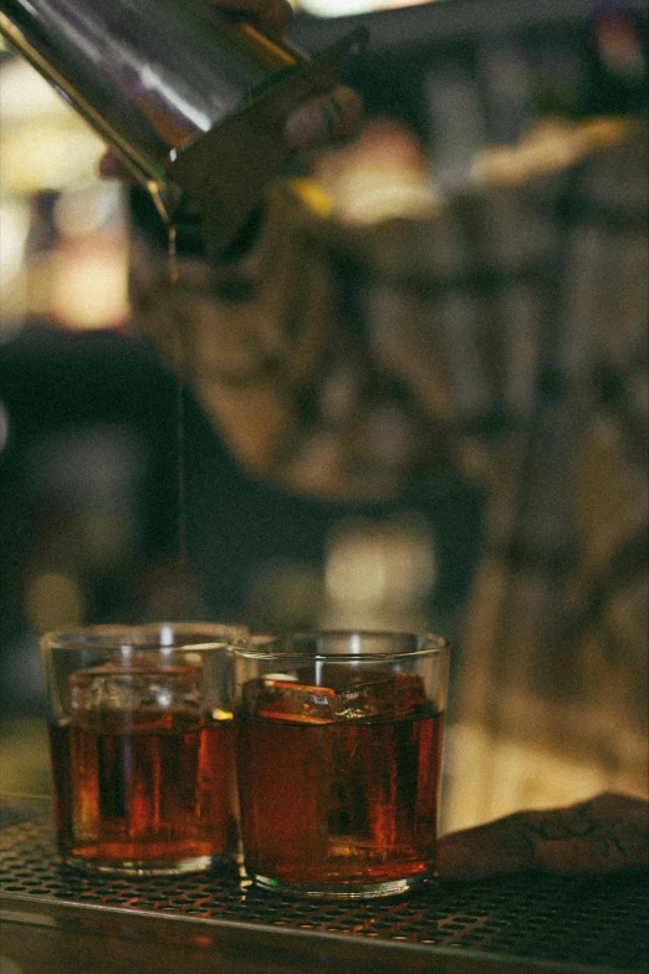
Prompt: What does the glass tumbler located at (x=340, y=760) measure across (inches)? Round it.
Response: 3 inches

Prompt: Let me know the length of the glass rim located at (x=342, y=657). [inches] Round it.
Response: 3 inches

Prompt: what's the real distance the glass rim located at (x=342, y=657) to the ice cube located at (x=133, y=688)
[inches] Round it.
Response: 4 inches

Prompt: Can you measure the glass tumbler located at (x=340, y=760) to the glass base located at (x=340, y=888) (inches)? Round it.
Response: 2 inches

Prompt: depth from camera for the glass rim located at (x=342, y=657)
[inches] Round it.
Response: 28 inches

